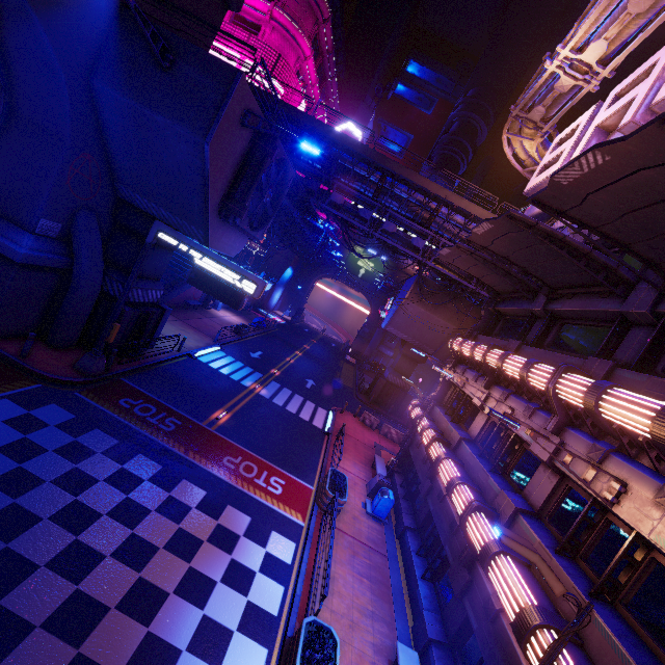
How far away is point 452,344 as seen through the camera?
1912cm

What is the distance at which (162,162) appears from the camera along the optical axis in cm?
1329

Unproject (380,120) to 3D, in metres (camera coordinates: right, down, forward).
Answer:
(10.08, -44.33, 69.38)

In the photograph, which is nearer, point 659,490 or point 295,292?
point 659,490

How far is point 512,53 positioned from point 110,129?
73076mm

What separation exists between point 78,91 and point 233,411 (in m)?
14.9

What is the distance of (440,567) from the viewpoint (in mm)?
11938

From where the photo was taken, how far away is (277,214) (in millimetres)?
26328

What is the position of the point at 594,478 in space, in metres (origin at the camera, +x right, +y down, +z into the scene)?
(6.03, 3.36, 7.64)

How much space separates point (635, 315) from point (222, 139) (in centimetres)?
1446

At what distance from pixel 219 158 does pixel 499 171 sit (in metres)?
79.3

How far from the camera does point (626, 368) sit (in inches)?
344

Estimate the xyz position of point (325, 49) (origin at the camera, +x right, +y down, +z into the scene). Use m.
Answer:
(-0.89, -37.31, 43.81)

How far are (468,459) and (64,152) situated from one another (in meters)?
19.4

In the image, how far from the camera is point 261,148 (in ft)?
47.5

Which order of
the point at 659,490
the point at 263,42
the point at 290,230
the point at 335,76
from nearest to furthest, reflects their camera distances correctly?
the point at 659,490 → the point at 290,230 → the point at 263,42 → the point at 335,76

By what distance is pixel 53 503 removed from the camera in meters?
8.76

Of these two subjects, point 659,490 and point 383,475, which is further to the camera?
point 383,475

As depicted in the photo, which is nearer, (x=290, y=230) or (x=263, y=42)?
(x=290, y=230)

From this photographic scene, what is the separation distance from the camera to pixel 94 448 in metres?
11.1

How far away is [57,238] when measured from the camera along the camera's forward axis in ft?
46.2

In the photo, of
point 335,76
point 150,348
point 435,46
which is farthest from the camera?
point 435,46

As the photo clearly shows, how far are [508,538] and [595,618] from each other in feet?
9.87
